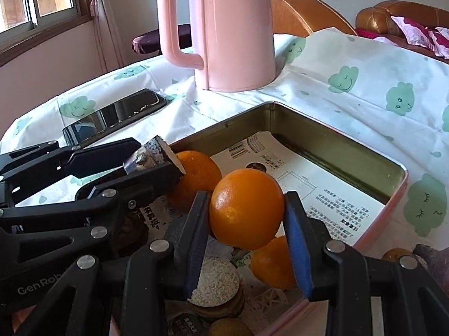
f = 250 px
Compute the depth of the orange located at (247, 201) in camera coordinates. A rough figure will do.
approx. 4 inches

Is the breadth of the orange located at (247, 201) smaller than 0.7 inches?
nope

